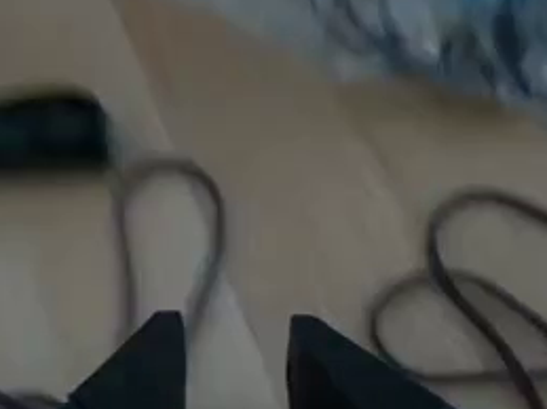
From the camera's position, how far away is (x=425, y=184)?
17.6cm

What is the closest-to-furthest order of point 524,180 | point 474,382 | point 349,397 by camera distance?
point 349,397 < point 474,382 < point 524,180

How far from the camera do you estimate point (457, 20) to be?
0.611 ft

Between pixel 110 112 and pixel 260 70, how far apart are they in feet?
0.14

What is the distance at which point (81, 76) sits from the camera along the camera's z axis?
7.50 inches

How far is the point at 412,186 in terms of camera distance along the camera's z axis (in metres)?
0.17

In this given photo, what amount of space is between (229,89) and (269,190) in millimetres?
33

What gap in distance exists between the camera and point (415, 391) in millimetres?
76

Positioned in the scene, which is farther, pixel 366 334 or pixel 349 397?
pixel 366 334

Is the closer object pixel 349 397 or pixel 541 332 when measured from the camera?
pixel 349 397

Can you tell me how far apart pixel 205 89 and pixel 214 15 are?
25mm

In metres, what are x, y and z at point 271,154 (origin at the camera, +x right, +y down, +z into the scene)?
(-0.001, -0.013, 0.179)

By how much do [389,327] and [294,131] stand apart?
5.6cm

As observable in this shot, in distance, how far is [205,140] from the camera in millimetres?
181

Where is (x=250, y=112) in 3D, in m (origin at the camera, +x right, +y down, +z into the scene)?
(-0.007, -0.024, 0.185)

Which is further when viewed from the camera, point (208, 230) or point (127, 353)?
point (208, 230)

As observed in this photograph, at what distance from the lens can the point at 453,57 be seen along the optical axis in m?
0.18

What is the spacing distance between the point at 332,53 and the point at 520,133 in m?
0.05

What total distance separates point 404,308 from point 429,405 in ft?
0.29

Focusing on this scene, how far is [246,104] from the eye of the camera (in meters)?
0.19

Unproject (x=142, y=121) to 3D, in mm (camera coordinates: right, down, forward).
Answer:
(-36, -23, 184)

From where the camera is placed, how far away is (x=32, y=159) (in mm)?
166

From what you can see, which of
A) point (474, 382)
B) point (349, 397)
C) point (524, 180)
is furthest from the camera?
point (524, 180)
